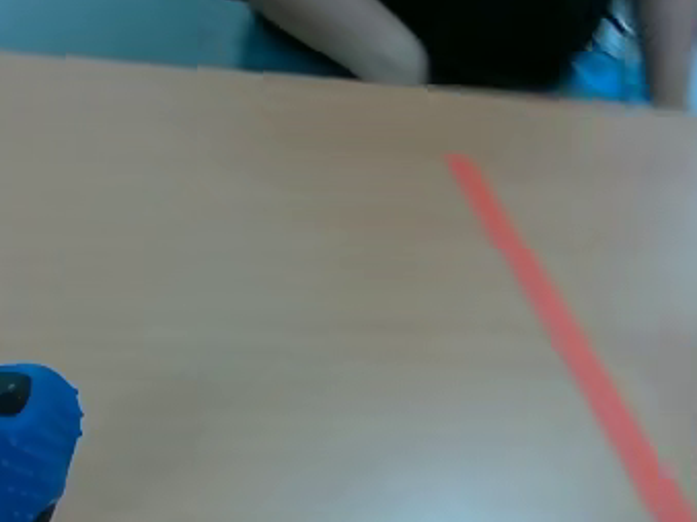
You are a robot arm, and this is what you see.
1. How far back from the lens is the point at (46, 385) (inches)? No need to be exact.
approximately 4in
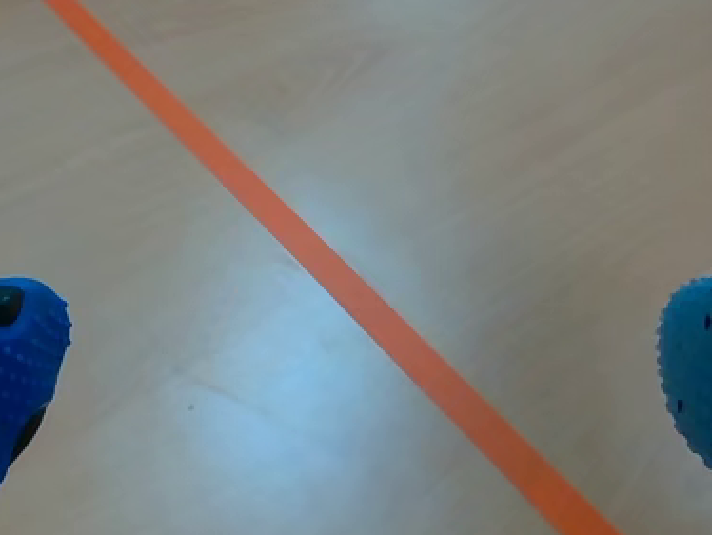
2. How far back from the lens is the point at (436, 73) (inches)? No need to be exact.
approximately 19in
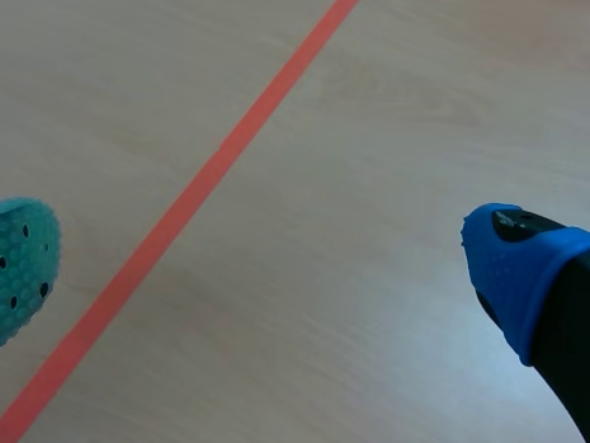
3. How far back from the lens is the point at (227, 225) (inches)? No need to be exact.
approximately 14in
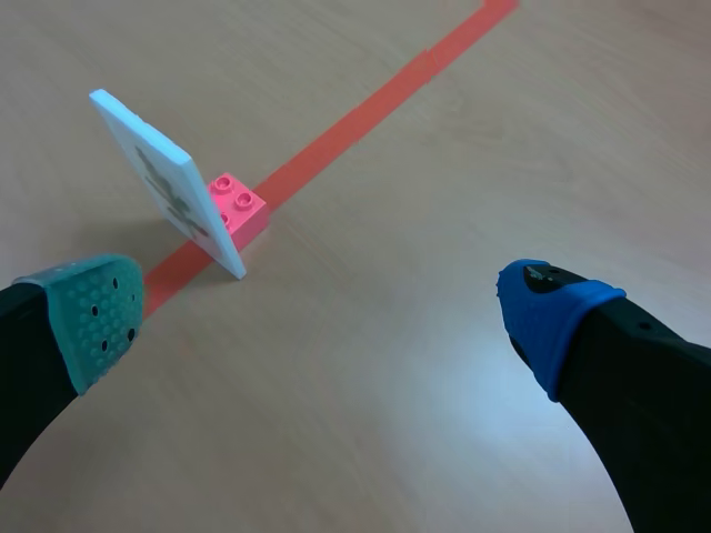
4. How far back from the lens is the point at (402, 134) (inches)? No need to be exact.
approximately 11in
